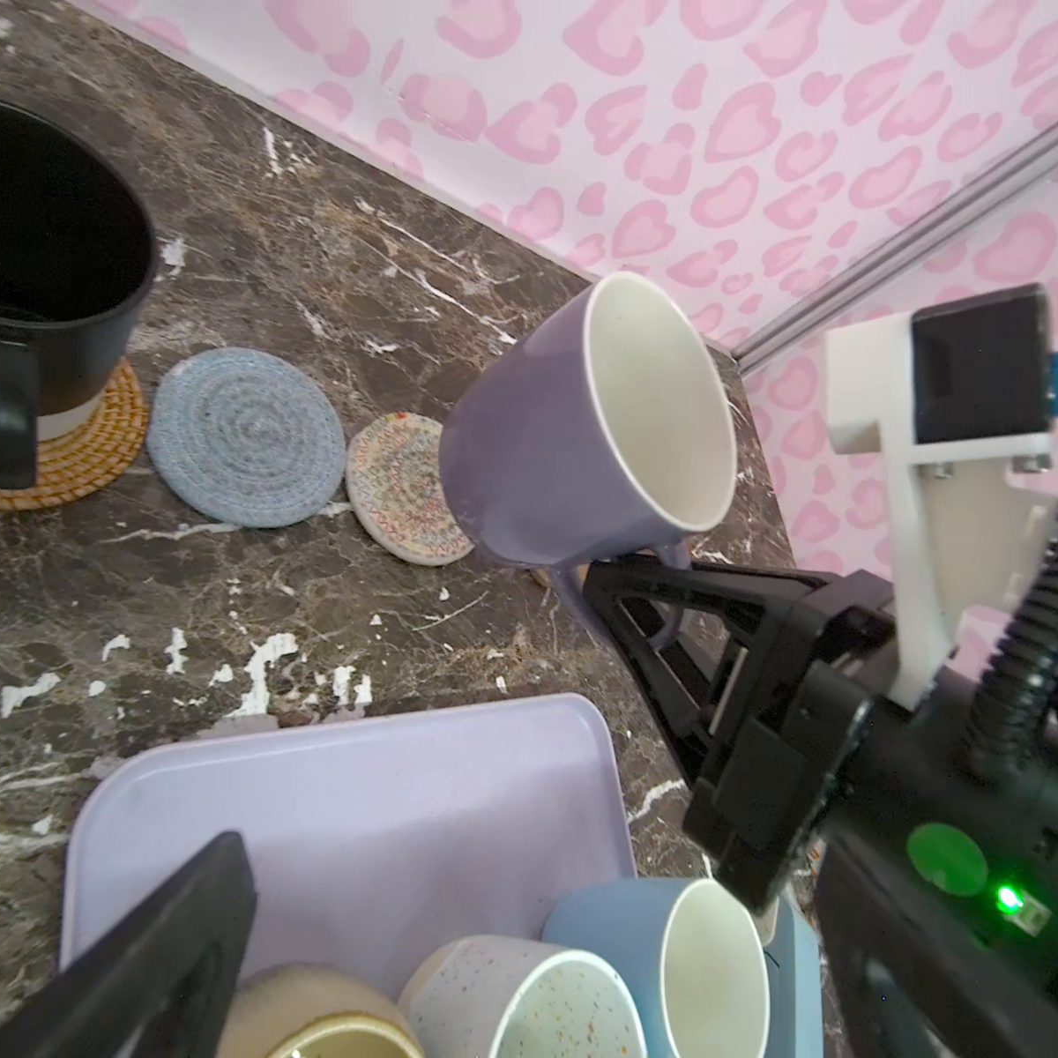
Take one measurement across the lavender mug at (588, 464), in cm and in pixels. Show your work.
True size ≈ 11.4 cm
Edges: (490, 557), (709, 353)
Size in the image = √((709 − 490)² + (557 − 353)²) = 299 px
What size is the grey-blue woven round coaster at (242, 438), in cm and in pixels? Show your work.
True size ≈ 10.4 cm
Edges: (232, 523), (264, 353)
Size in the image = √((264 − 232)² + (523 − 353)²) = 173 px
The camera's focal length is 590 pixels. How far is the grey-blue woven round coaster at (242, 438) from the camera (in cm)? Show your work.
Depth = focal length × true size ÷ size in the image = 590 × 10.4 ÷ 173 = 35.5 cm
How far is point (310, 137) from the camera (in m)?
0.460
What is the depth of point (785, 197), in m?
0.646
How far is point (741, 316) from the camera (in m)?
0.812
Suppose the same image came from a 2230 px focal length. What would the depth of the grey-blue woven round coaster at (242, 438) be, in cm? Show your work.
Depth = focal length × true size ÷ size in the image = 2230 × 10.4 ÷ 173 = 134.1 cm
